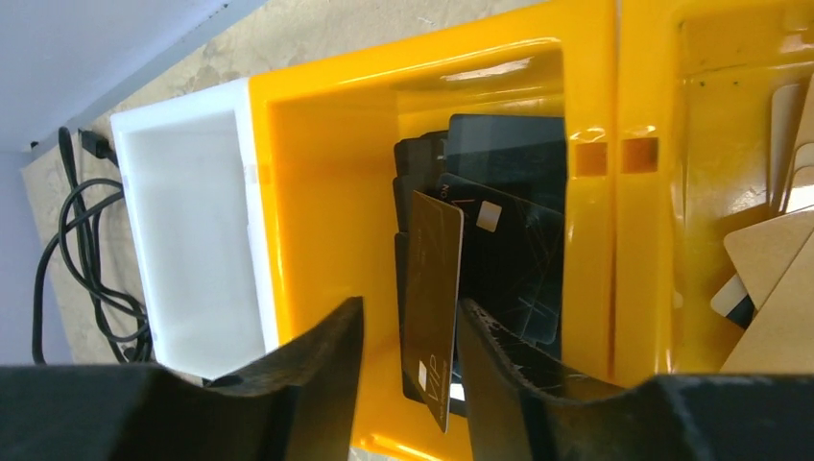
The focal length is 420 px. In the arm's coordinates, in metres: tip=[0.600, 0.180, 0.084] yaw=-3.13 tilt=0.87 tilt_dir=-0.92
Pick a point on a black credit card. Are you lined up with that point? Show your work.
Black credit card: pixel (513, 250)
Where the gripper would land if lowered straight down: (435, 298)
Offset right in the image ≈ 0.022 m
Offset up in the image ≈ 0.019 m
Image right, in the arm's axes = (cos(yaw), sin(yaw)) = (cos(-3.13), sin(-3.13)) = (-1.000, -0.012)
Image up, in the arm's axes = (-sin(yaw), cos(yaw)) = (0.012, -1.000)
Move = offset right × image right + offset up × image up = 0.022 × (-1.000, -0.012) + 0.019 × (0.012, -1.000) = (-0.022, -0.019) m
New position = tip + move = (0.600, 0.180) + (-0.022, -0.019) = (0.578, 0.161) m
Length of the move = √((-0.022)² + (-0.019)²) = 0.029 m
Lined up (within 0.02 m)? 0.029 ≥ 0.02, so no
